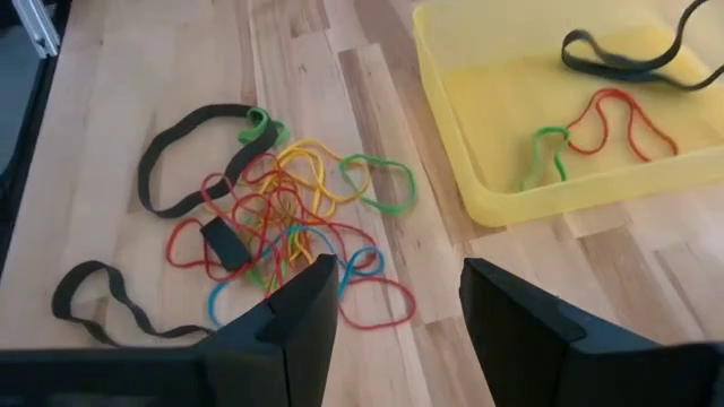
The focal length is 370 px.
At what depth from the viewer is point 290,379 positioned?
61 millimetres

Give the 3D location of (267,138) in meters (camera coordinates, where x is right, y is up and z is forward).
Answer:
(-0.089, 0.058, 0.320)

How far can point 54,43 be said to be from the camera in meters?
0.43

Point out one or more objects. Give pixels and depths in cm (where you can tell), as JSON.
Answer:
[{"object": "bench", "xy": [126, 103], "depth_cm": 37.4}, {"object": "rubber bands", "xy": [284, 231]}]

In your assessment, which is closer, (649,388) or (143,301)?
(649,388)

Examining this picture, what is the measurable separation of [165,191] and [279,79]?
0.15m

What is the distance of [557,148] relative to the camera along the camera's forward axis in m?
0.29

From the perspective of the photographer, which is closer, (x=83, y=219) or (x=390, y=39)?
(x=83, y=219)

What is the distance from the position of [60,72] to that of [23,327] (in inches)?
11.43

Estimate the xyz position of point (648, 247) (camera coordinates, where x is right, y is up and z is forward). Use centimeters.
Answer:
(19.4, -2.9, 25.2)

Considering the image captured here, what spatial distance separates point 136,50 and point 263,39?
151mm

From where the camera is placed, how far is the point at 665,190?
0.27 metres

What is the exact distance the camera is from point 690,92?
0.30 meters

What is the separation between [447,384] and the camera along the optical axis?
0.744ft

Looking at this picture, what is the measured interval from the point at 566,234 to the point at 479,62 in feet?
0.59

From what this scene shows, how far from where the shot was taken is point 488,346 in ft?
0.28

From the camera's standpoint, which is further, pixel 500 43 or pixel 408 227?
pixel 500 43

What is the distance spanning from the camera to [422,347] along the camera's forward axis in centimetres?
23.8
